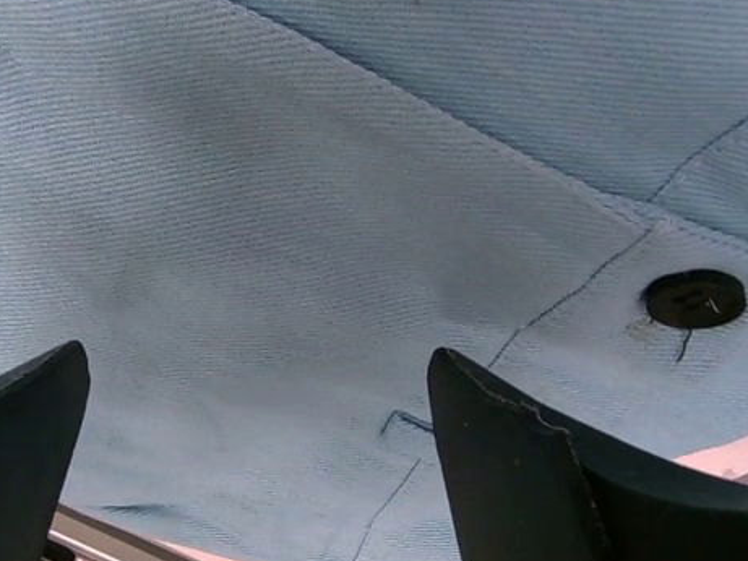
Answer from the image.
### Seen in this image, does the gripper lie right or left of the dark button?
Left.

### which way does the trousers located at (250, 128) need to move to get to the dark button? left or right?
Right.

### On screen, must the trousers located at (250, 128) move down or up to reach the dark button?
Down.

### Would going 0.01 metres forward leave the gripper's fingertips short of the trousers located at (250, 128)?
Yes.

